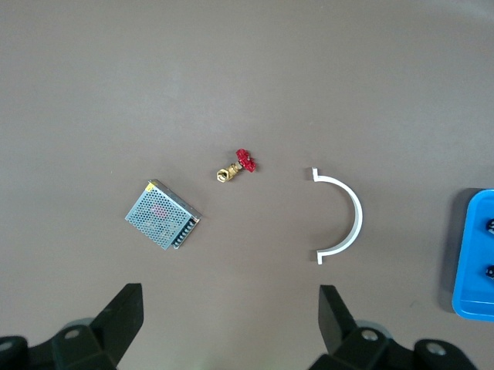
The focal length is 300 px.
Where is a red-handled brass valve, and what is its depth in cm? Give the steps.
Pixel: (245, 162)
Edges: (224, 182), (249, 156)
Size in the image = sqrt((249 - 224)^2 + (182 - 156)^2) = 36 px
Real size: about 7.2 cm
Depth = focal length * real size / size in the image = 300 * 7.2 / 36 = 60.0 cm
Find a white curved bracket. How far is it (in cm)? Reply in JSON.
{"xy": [340, 247], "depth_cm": 60.4}
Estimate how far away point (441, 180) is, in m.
0.587
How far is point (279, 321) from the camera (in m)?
0.667
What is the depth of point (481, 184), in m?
0.581
